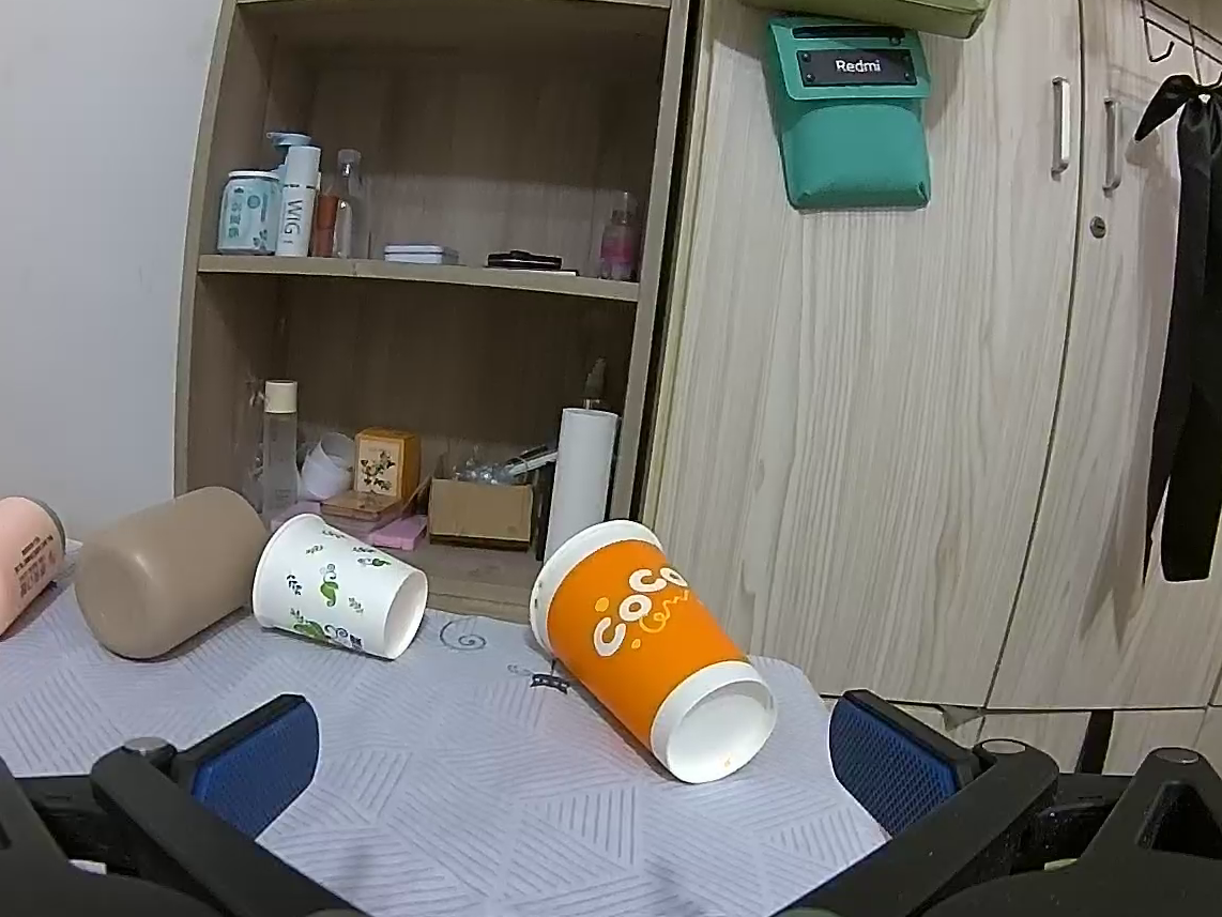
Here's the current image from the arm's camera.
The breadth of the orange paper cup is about 6.8 cm.
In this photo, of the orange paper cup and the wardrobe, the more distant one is the wardrobe.
